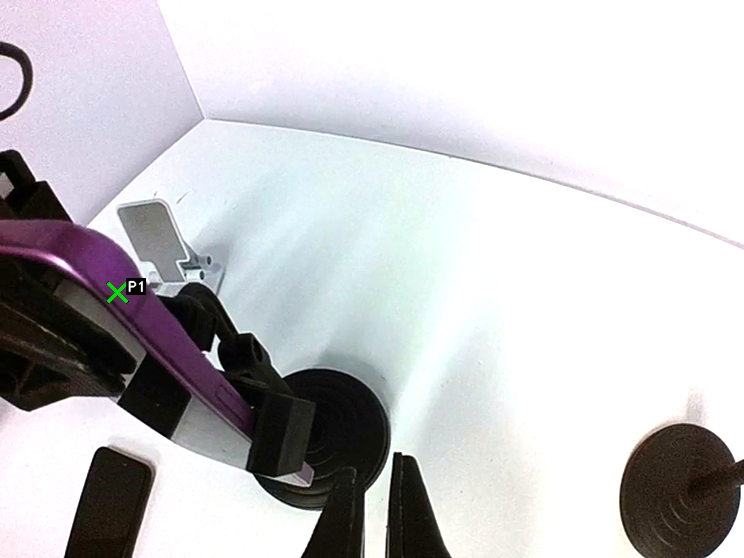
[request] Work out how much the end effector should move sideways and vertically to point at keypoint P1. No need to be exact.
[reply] 4 cm to the left, 6 cm up.
